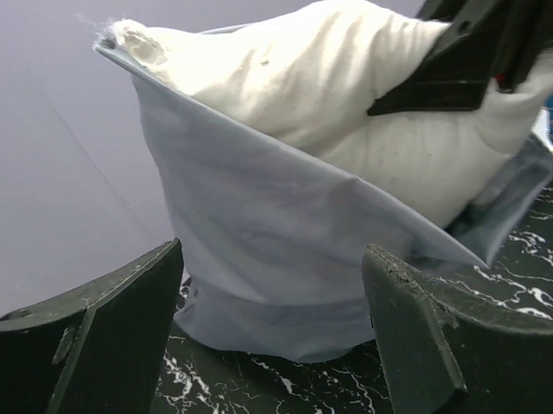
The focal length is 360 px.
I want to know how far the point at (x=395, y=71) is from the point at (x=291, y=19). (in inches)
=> 3.0 inches.
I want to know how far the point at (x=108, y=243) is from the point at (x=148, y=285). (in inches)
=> 26.4 inches.
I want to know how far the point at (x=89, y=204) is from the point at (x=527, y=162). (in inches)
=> 26.3 inches.
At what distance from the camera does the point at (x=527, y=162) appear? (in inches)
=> 11.6 inches.
